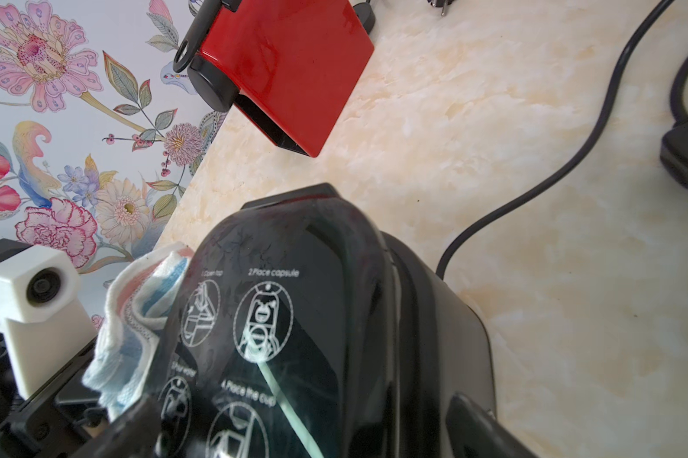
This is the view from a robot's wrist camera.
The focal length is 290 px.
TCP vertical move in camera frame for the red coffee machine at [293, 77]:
Up
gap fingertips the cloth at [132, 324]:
3.9 in
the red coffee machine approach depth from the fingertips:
14.3 in
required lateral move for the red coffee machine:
Left
